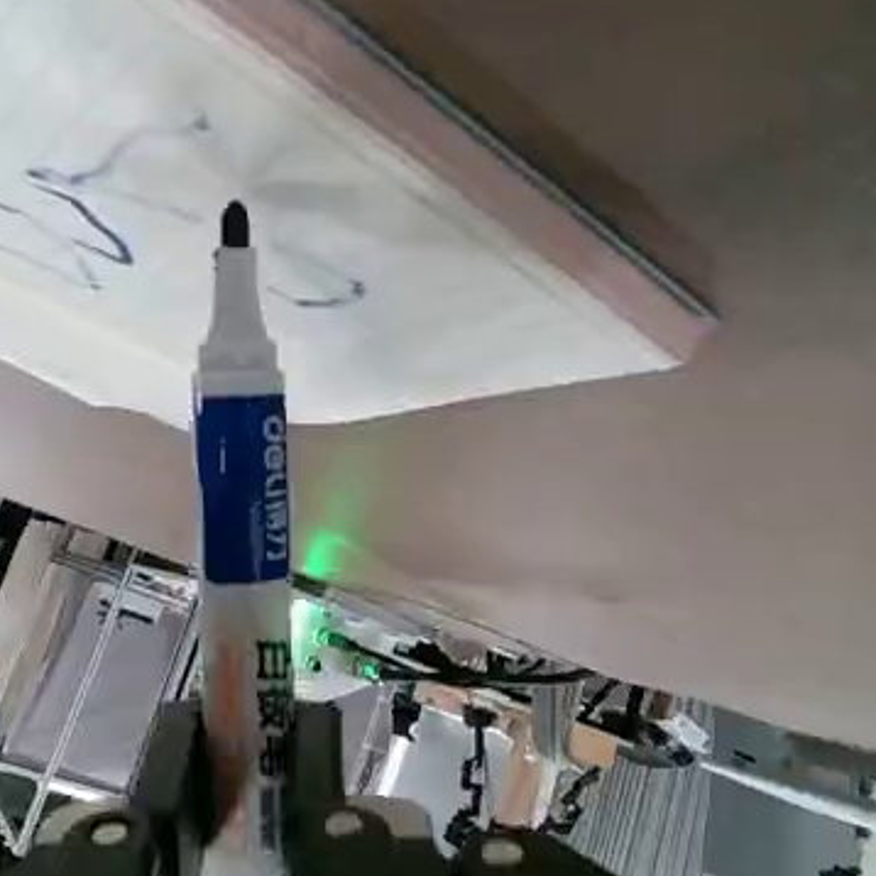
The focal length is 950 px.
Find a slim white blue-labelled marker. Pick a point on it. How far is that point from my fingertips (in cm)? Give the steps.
Where the fingertips would meet: at (257, 740), depth ≈ 15.6 cm
Slim white blue-labelled marker: at (243, 441), depth ≈ 12.6 cm
Forward = object depth - fingertip depth = 12.6 - 15.6 = -3.0 cm
Right of the fingertips ≈ 0.0 cm
Down from the fingertips ≈ -5.0 cm
Total distance = √(forward² + right² + down²) = √((-3.0)² + 0.0² + (-5.0)²) = 5.8 cm
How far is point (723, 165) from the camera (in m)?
0.121
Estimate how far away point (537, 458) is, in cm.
27.1
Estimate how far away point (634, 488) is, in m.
0.267
